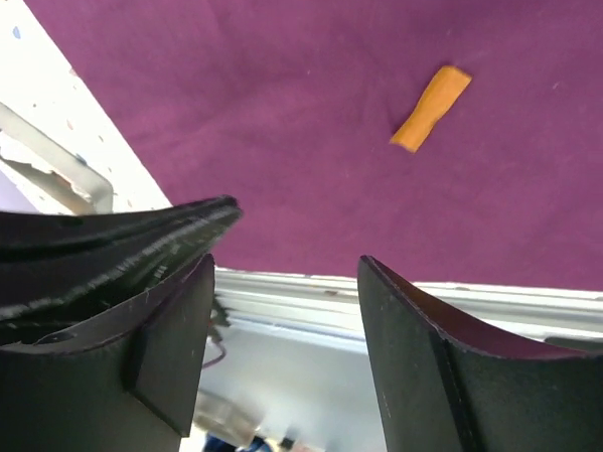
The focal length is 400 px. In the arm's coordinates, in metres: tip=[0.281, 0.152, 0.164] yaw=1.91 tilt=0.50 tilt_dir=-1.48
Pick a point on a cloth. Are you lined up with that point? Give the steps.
Cloth: pixel (262, 87)
Spot straight below the gripper: (401, 96)
Gap right in the picture ≈ -0.102 m
Gap up in the picture ≈ -0.016 m (as if seen from straight overhead; perspective puts the point's pixel above the landing spot)
Picture right, in the arm's axes = (cos(yaw), sin(yaw)) = (cos(1.91), sin(1.91)) = (-0.333, 0.943)
Picture up, in the arm's axes = (-sin(yaw), cos(yaw)) = (-0.943, -0.333)
Move = gap right × picture right + gap up × picture up = -0.102 × (-0.333, 0.943) + (-0.016) × (-0.943, -0.333) = (0.049, -0.091) m
Target = tip + move = (0.281, 0.152) + (0.049, -0.091) = (0.330, 0.061) m
Length of the move = √(0.049² + (-0.091)²) = 0.103 m
Lined up (within 0.02 m)? 0.103 ≥ 0.02, so no
